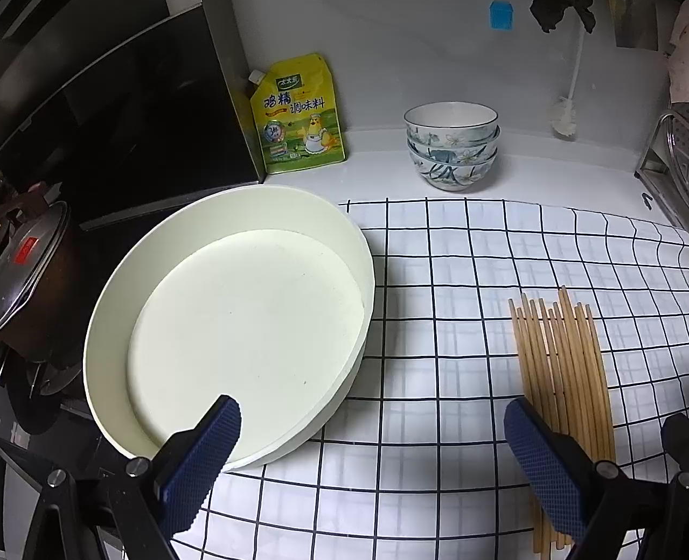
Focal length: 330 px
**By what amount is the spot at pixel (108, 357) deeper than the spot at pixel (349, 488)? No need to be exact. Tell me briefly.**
by 51 mm

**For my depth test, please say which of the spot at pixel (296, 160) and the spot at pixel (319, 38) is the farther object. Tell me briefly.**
The spot at pixel (296, 160) is further.

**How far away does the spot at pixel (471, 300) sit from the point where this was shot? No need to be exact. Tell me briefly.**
Around 306 mm.

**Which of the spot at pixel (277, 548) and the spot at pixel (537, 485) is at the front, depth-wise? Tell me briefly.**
Closer: the spot at pixel (537, 485)

